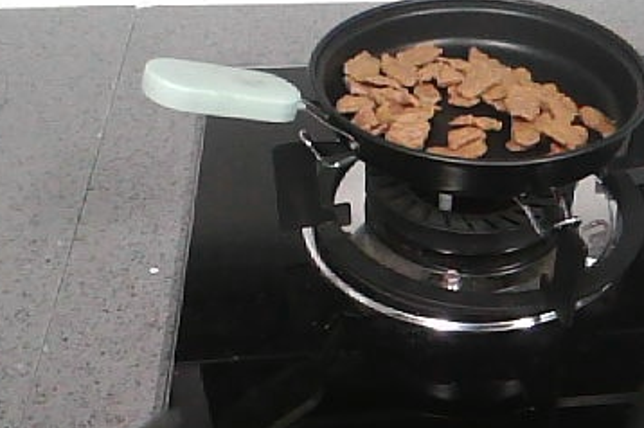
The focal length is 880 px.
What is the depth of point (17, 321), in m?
0.419
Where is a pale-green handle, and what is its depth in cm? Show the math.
Location: (184, 85)
Edge pixels: (142, 79), (300, 102)
Span in pixels = √((300 - 142)² + (102 - 79)²) = 160 px
True span ≈ 6.3 cm
Distance = focal length × true span / span in pixels = 880 × 6.3 / 160 = 34.6 cm
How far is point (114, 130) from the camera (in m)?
0.535
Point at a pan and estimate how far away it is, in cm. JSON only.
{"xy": [571, 51], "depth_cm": 46.4}
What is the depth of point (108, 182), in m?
0.498
